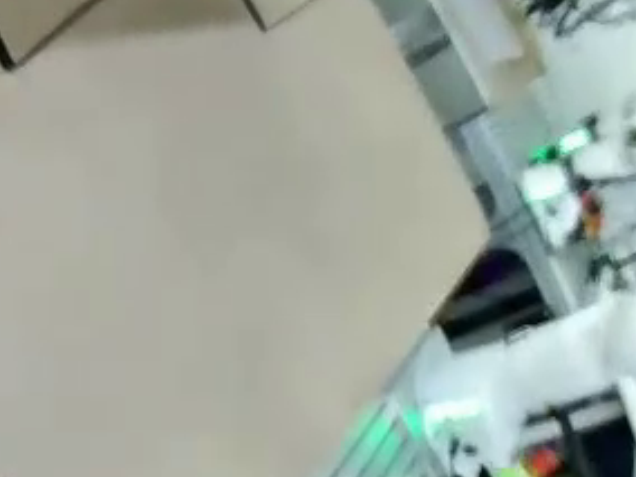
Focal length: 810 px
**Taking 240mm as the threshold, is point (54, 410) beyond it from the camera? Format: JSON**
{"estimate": true}

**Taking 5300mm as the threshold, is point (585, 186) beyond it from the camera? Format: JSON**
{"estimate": false}

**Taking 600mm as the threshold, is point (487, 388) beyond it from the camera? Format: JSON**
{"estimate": true}

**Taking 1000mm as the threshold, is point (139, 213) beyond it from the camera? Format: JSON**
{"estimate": false}

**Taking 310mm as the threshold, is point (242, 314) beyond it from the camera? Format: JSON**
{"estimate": true}

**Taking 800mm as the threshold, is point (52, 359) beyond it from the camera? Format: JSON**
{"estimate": false}

